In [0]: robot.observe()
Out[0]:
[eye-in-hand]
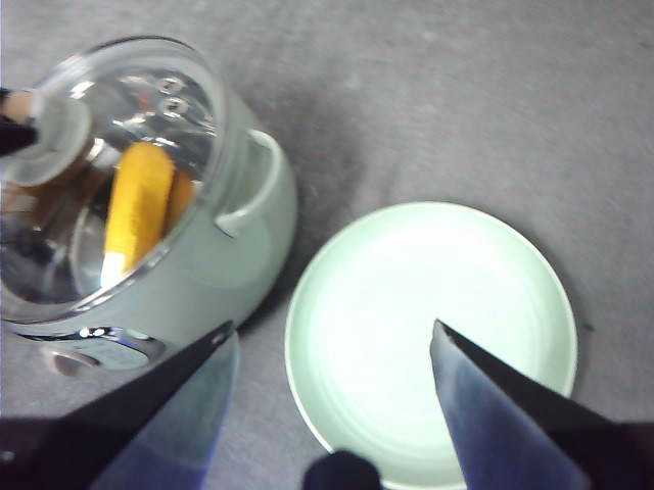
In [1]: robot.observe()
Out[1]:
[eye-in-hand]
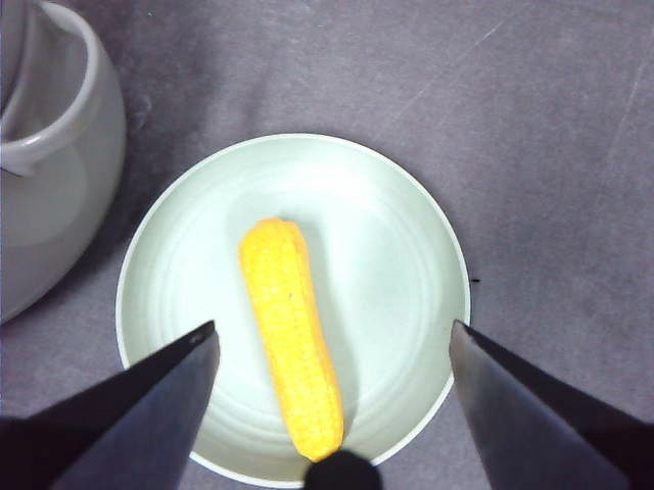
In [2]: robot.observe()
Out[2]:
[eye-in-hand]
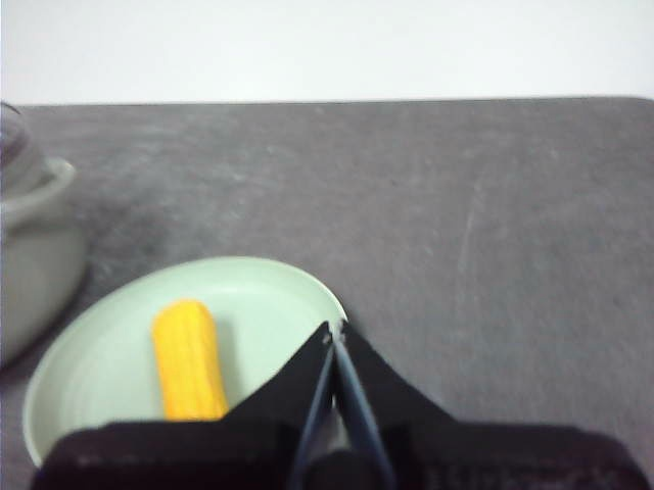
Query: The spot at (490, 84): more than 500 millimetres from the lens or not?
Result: yes
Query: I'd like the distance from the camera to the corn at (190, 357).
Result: 279 millimetres
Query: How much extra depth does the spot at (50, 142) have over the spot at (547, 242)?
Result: 288 millimetres
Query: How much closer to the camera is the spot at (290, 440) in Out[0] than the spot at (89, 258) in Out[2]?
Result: 96 millimetres
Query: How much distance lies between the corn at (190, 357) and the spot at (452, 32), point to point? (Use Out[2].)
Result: 628 millimetres
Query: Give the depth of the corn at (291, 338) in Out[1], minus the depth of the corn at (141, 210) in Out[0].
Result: -135 millimetres
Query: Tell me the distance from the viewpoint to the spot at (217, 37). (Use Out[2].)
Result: 755 millimetres
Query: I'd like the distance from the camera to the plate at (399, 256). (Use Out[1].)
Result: 289 millimetres
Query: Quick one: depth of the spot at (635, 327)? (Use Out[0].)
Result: 302 millimetres
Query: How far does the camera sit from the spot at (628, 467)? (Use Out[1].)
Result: 66 millimetres
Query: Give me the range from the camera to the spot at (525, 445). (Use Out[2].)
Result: 55 millimetres
